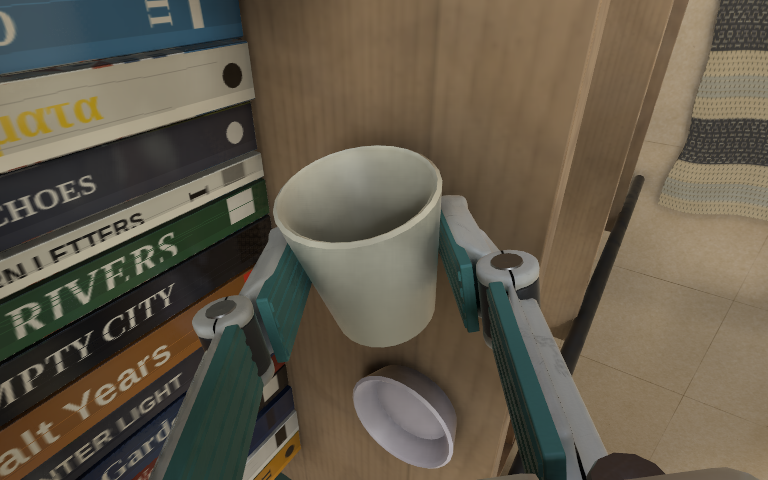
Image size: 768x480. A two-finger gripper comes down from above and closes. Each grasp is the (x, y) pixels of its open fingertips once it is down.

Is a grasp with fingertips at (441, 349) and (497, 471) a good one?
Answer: No

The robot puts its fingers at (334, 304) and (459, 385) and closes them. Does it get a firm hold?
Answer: No

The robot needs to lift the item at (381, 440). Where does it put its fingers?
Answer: [[358, 360], [472, 451]]

